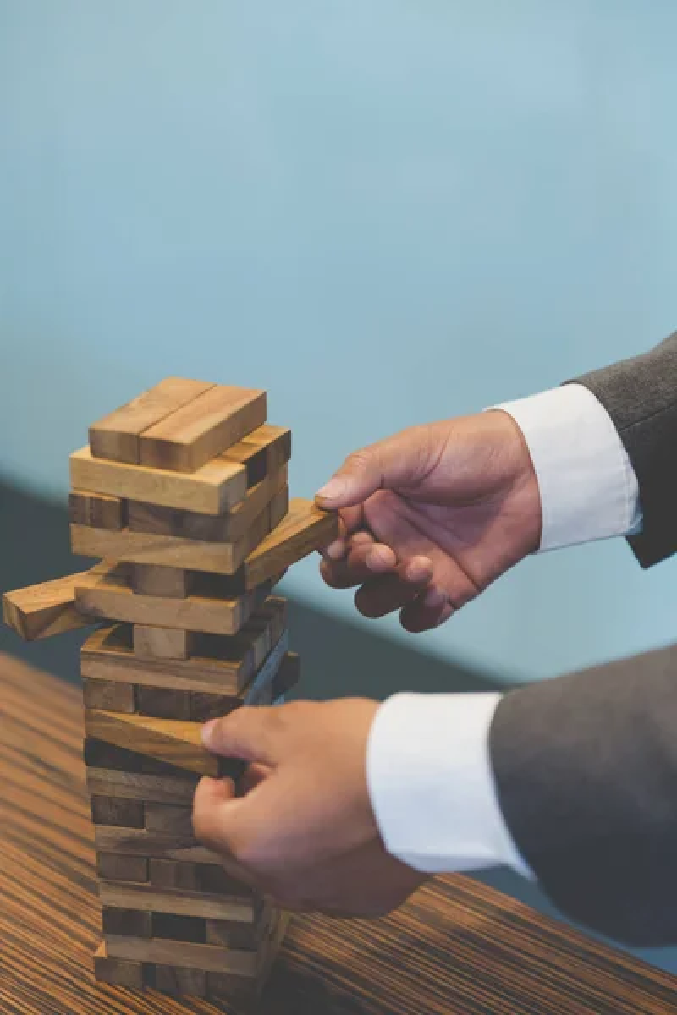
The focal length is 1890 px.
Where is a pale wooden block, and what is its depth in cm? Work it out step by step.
Position in the image: (163, 482)
Opposite edges: (71, 474), (246, 491)
Size in the image = sqrt((246 - 71)^2 + (491 - 474)^2) = 176 px
Real size: about 7.5 cm
Distance = focal length * real size / size in the image = 1890 * 7.5 / 176 = 80.5 cm
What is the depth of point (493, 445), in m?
1.028
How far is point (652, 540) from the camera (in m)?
1.057
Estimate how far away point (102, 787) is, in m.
0.894
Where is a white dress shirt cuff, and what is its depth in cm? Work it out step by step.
Position in the image: (439, 784)
Opposite edges: (413, 694), (462, 870)
Size in the image = sqrt((462 - 413)^2 + (870 - 694)^2) = 183 px
Real size: about 7.2 cm
Distance = focal length * real size / size in the image = 1890 * 7.2 / 183 = 74.4 cm
